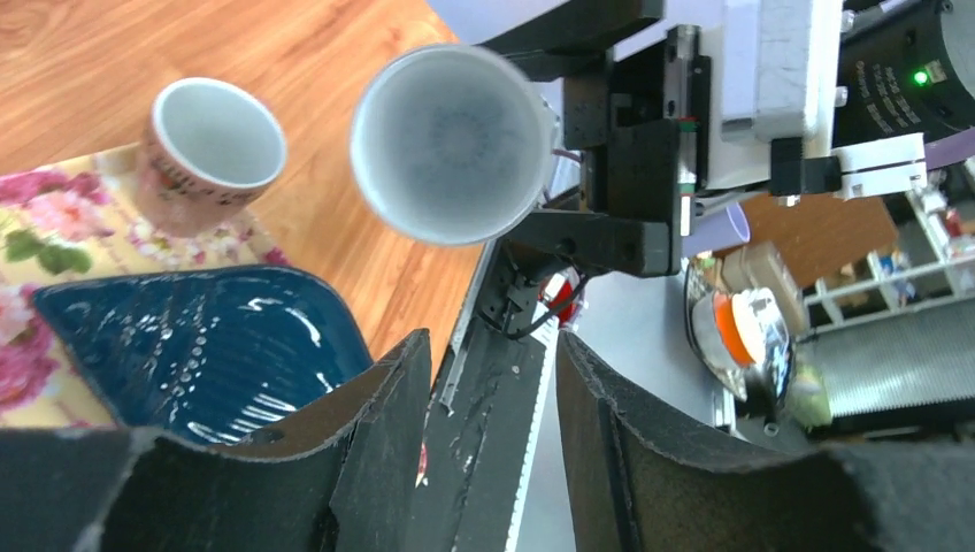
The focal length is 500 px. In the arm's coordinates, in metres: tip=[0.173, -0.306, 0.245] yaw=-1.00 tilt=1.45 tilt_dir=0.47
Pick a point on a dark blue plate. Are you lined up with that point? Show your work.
Dark blue plate: at (208, 350)
Where the gripper would land if it went straight down: (239, 450)
Offset right in the picture ~ -0.037 m
Offset up in the picture ~ 0.048 m
Picture right, in the arm's axes = (cos(yaw), sin(yaw)) = (cos(-1.00), sin(-1.00)) = (0.540, -0.841)
Picture up, in the arm's axes = (-sin(yaw), cos(yaw)) = (0.841, 0.540)
Move = offset right * picture right + offset up * picture up = -0.037 * (0.540, -0.841) + 0.048 * (0.841, 0.540) = (0.020, 0.057) m
Goal = tip + move = (0.173, -0.306) + (0.020, 0.057) = (0.193, -0.249) m
Distance to move = sqrt(0.020**2 + 0.057**2) = 0.060 m
Lined up (within 0.02 m)? 0.060 >= 0.02, so no
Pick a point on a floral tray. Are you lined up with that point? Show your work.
Floral tray: at (76, 235)
Where the gripper would land if it went straight down: (239, 450)
Offset right in the picture ~ -0.118 m
Offset up in the picture ~ 0.101 m
Picture right, in the arm's axes = (cos(yaw), sin(yaw)) = (cos(-1.00), sin(-1.00)) = (0.540, -0.841)
Picture up, in the arm's axes = (-sin(yaw), cos(yaw)) = (0.841, 0.540)
Move = offset right * picture right + offset up * picture up = -0.118 * (0.540, -0.841) + 0.101 * (0.841, 0.540) = (0.021, 0.154) m
Goal = tip + move = (0.173, -0.306) + (0.021, 0.154) = (0.194, -0.152) m
Distance to move = sqrt(0.021**2 + 0.154**2) = 0.155 m
Lined up (within 0.02 m)? 0.155 >= 0.02, so no
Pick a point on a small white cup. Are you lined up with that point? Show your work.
Small white cup: at (455, 129)
Where the gripper would land if it went straight down: (239, 450)
Offset right in the picture ~ -0.018 m (as if seen from straight overhead; perspective puts the point's pixel right of the landing spot)
Offset up in the picture ~ 0.075 m
Picture right, in the arm's axes = (cos(yaw), sin(yaw)) = (cos(-1.00), sin(-1.00)) = (0.540, -0.841)
Picture up, in the arm's axes = (-sin(yaw), cos(yaw)) = (0.841, 0.540)
Move = offset right * picture right + offset up * picture up = -0.018 * (0.540, -0.841) + 0.075 * (0.841, 0.540) = (0.053, 0.056) m
Goal = tip + move = (0.173, -0.306) + (0.053, 0.056) = (0.226, -0.250) m
Distance to move = sqrt(0.053**2 + 0.056**2) = 0.077 m
Lined up (within 0.02 m)? 0.077 >= 0.02, so no
